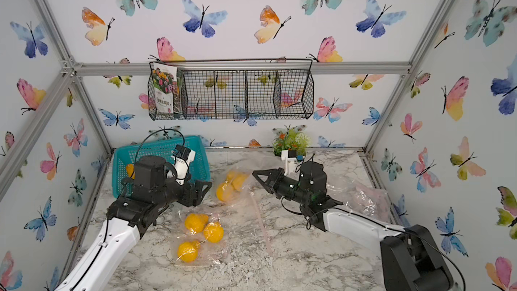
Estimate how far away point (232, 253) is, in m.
0.93
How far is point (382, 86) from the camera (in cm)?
102.1
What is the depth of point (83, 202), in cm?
108.2
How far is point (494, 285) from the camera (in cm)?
67.6
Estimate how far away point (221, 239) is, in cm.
94.0
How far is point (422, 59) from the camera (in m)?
0.91
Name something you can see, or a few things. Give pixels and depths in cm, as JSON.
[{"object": "seed packet in basket", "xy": [164, 83], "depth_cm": 90.8}]
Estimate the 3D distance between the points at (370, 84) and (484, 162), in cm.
45.2
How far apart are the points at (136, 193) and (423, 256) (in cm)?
57.1
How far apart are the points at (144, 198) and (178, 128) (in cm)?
67.4
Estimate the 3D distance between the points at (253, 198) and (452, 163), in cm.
62.2
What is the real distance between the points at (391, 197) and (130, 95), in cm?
112.6
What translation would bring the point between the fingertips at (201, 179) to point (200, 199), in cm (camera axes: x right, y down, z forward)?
0.5, 5.2, -7.3
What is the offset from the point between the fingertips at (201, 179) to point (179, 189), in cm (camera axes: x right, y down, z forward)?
-4.4, 2.3, -10.1
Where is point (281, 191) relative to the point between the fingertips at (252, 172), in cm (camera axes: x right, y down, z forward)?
7.5, 5.4, -7.7
